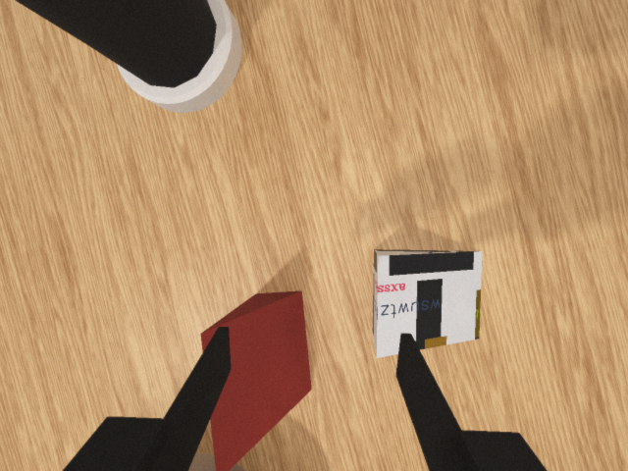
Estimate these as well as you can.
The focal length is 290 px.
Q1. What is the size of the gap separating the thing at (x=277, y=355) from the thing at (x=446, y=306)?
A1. 0.048 m

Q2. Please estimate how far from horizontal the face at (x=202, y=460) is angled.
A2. 70°

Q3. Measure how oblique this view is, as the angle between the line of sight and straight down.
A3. 9°

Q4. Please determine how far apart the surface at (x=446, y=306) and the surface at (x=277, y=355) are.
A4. 0.113 m

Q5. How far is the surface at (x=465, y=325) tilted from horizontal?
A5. 29°

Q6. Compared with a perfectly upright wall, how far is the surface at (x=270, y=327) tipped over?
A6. 24°

